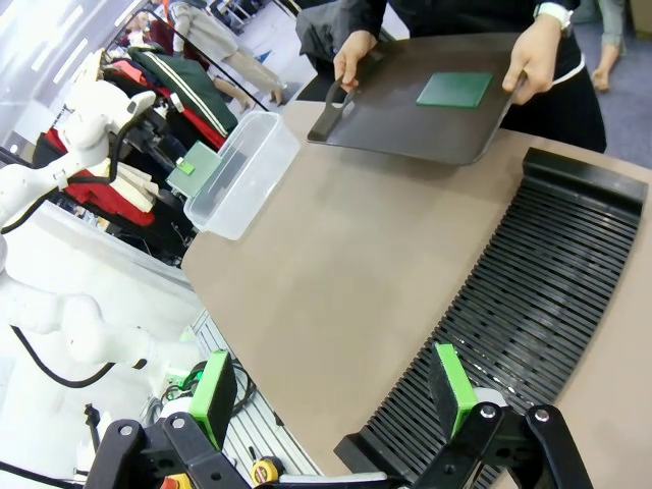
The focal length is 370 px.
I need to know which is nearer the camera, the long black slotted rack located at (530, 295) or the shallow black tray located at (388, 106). The long black slotted rack is nearer.
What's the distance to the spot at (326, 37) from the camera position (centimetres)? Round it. 178 centimetres.
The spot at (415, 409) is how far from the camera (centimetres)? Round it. 41 centimetres or so.
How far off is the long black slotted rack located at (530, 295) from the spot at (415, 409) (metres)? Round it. Approximately 0.19 metres.
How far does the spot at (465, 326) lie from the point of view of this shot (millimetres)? That's 426 millimetres.
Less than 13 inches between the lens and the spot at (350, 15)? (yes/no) No
